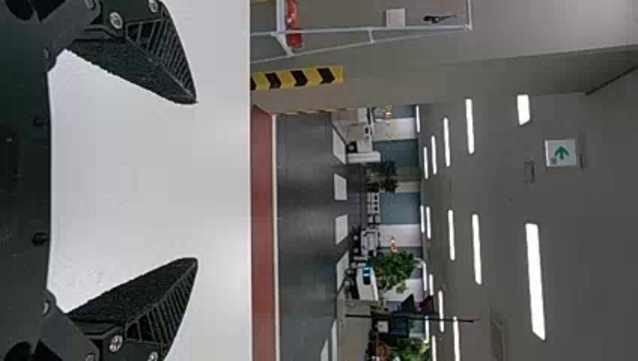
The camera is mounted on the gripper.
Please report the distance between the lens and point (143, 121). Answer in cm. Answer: 35.8
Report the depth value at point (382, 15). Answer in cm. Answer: 216.4
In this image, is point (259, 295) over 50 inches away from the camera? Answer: Yes
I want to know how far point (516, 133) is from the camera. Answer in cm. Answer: 407.4
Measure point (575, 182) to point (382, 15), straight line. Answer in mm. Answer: 2245
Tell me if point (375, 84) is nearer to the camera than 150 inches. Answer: Yes
